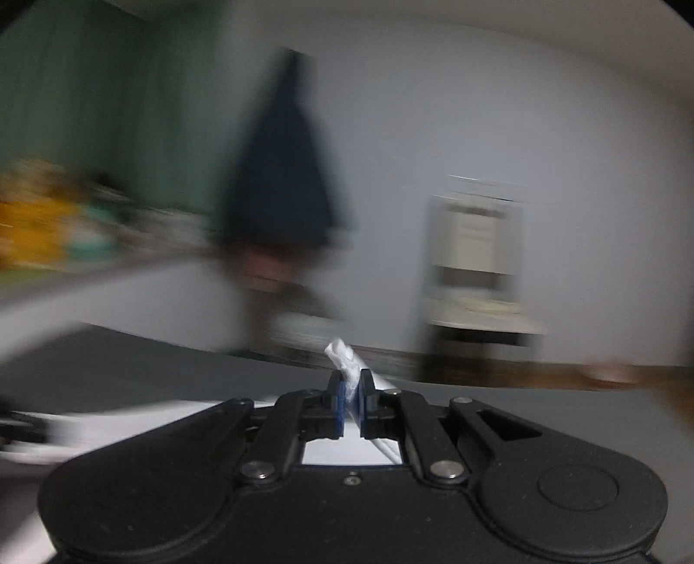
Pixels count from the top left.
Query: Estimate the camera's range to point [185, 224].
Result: It's roughly 1140 mm from the lens.
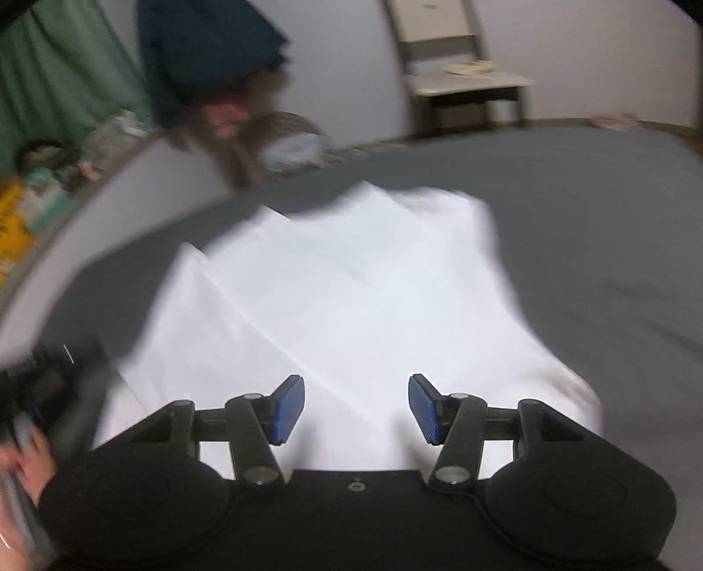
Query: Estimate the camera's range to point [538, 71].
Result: It's roughly 1067 mm from the lens.
